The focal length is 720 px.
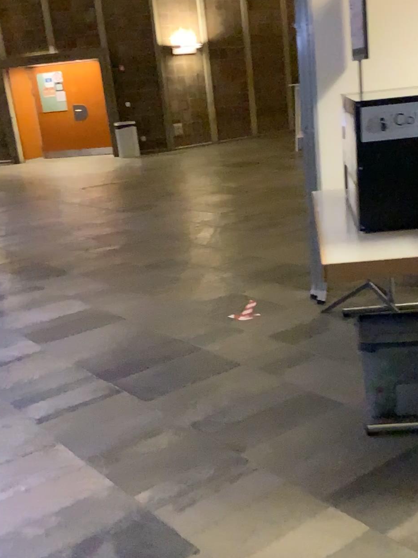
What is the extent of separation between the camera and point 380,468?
254cm

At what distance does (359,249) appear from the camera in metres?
2.72

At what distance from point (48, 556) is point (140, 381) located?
1381 millimetres

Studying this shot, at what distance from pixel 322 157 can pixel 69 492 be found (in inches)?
99.8

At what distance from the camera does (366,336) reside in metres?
3.00

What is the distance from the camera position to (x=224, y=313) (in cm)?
446

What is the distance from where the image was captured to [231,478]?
8.55 ft

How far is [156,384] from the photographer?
11.5ft

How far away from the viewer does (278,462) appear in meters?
2.68

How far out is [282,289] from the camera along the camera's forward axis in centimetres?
481

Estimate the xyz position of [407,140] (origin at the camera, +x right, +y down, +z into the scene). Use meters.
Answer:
(0.79, -0.55, 2.85)

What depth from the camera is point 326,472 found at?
8.44 ft

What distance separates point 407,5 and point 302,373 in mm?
2238

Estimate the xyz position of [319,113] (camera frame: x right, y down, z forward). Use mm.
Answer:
(664, -988, 4349)

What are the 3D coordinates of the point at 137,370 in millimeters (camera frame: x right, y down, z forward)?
(-372, 474, 3714)
